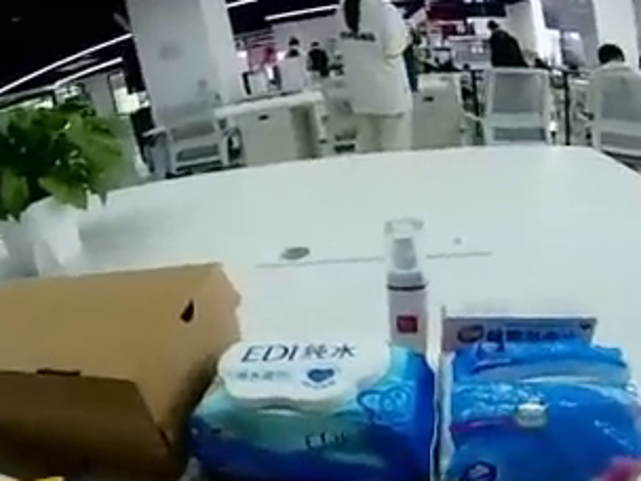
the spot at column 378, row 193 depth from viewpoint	80 centimeters
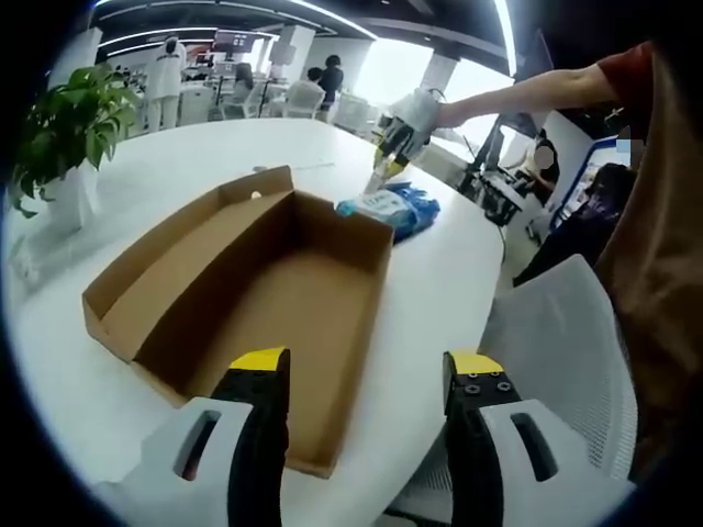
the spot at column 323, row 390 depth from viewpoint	21 centimeters
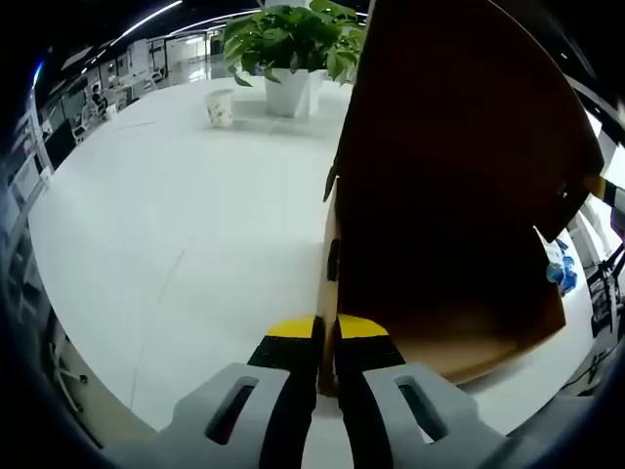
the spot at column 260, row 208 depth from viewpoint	25 centimeters
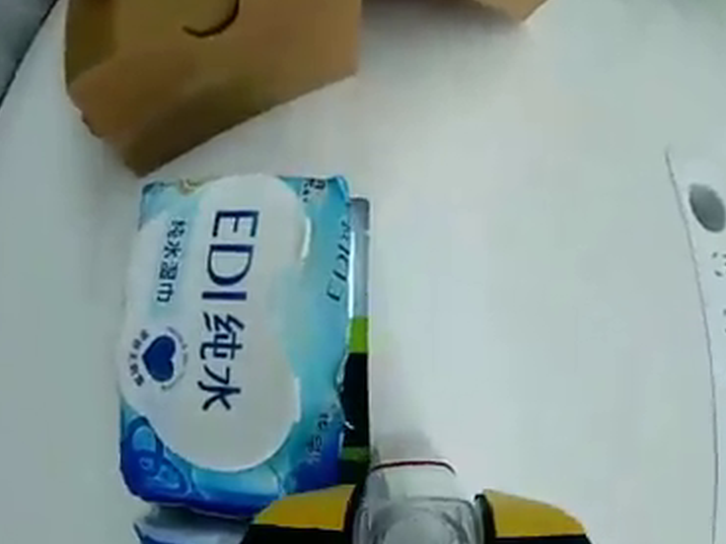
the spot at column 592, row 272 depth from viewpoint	22 centimeters
